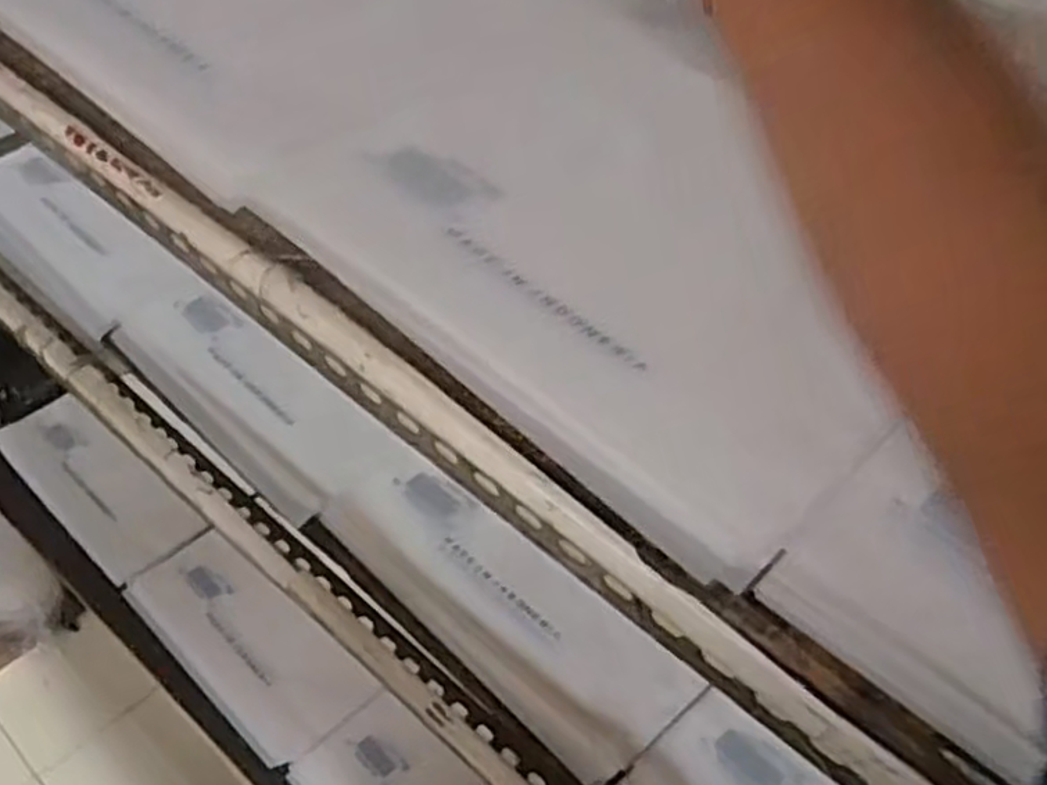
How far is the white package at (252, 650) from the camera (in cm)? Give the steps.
Edges: (175, 553), (332, 733)
True size ≈ 27.9 cm
Apparent size = sqrt((332 - 175)^2 + (733 - 553)^2) = 239 px
Focal length ≈ 960 px
Distance = focal length * true size / apparent size = 960 * 27.9 / 239 = 112.1 cm
